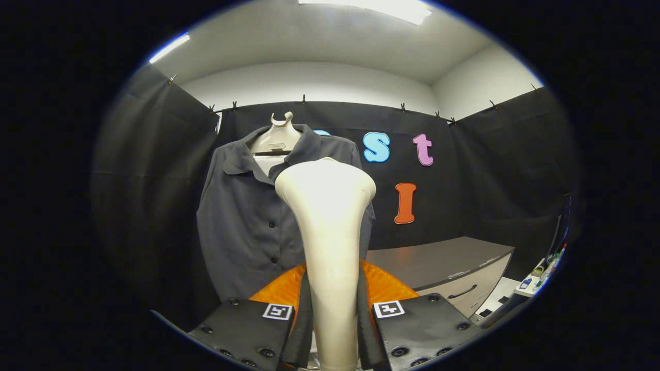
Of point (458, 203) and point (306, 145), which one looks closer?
point (306, 145)

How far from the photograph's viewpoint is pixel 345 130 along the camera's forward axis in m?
1.153

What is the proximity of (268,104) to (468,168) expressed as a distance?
1.822 meters

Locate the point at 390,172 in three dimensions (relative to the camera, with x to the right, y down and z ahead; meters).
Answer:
(0.401, -0.164, 1.154)

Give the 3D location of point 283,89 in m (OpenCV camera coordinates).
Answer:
(-0.526, -1.241, 1.401)

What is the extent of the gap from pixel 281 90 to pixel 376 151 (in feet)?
4.067

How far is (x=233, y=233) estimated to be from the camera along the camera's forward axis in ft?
1.140

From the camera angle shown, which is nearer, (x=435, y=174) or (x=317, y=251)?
(x=317, y=251)

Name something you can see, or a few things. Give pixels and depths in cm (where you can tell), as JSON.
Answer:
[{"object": "grey shirt", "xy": [242, 216], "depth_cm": 36.1}, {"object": "grey cabinet", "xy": [453, 268], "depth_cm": 35.6}, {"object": "garment steamer", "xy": [330, 216], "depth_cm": 11.9}, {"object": "pale hanger", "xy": [278, 136]}]

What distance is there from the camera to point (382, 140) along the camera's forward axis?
3.852 feet

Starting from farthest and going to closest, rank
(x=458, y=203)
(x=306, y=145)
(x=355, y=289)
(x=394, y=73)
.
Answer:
(x=394, y=73), (x=458, y=203), (x=306, y=145), (x=355, y=289)

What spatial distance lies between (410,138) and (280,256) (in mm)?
1318

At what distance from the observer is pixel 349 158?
1.386 feet

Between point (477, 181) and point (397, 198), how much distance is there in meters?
0.773

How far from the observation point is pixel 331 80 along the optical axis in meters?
1.531

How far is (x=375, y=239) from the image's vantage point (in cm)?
110.7

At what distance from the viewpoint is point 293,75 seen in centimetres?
145.7

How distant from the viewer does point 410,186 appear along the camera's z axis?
1.162m
